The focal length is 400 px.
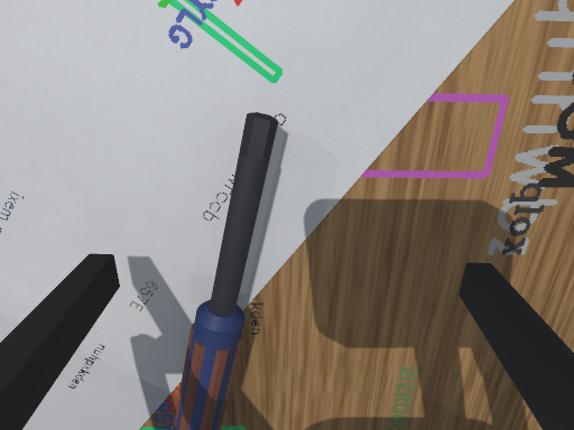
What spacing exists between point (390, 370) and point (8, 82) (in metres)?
0.15

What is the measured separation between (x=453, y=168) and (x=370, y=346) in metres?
0.07

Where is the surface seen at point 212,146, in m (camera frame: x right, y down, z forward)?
(-0.020, -0.019, 0.109)

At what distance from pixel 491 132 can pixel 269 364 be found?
0.348 feet

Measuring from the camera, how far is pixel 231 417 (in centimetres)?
15.7

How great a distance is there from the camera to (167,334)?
0.14 meters

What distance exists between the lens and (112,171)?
0.11 meters

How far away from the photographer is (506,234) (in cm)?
12.5

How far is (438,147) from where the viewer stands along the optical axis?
11.2 centimetres

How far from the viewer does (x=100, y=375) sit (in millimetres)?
145

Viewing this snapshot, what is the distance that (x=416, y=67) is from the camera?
0.10m

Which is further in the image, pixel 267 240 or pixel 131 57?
pixel 267 240

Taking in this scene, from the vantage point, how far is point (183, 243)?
4.81 inches

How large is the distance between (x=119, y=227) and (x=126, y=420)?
0.09 m

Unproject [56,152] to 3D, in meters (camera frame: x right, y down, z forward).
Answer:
(-0.063, -0.017, 0.109)

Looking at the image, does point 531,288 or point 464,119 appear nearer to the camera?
point 464,119

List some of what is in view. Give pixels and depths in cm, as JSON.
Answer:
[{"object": "screwdriver", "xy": [222, 311], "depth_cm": 11.9}]

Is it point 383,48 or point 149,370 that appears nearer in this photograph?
point 383,48
